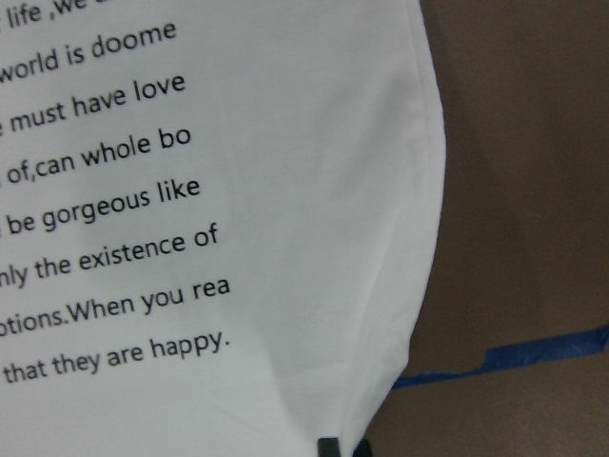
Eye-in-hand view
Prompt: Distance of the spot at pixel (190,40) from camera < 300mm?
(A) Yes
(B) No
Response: A

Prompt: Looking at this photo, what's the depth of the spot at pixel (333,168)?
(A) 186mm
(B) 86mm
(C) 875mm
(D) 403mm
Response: A

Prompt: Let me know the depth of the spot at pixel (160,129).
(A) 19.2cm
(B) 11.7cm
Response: A

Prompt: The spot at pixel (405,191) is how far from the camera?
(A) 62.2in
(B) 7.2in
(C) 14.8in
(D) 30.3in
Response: B

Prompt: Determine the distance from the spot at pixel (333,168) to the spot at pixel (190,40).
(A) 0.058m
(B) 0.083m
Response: B

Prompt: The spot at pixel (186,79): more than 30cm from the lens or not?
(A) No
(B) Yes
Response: A

